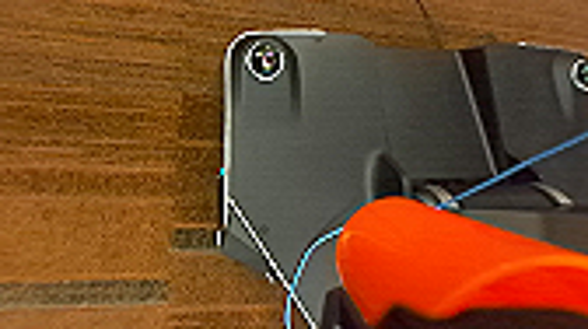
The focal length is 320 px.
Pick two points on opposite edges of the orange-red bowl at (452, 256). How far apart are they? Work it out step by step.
Physical size ≈ 9.3 cm
Edge pixels: (337, 262), (568, 251)
Size in pixels = √((568 - 337)² + (262 - 251)²) = 231 px
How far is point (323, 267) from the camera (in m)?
0.39
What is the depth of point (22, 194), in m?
0.62
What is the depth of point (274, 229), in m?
0.40
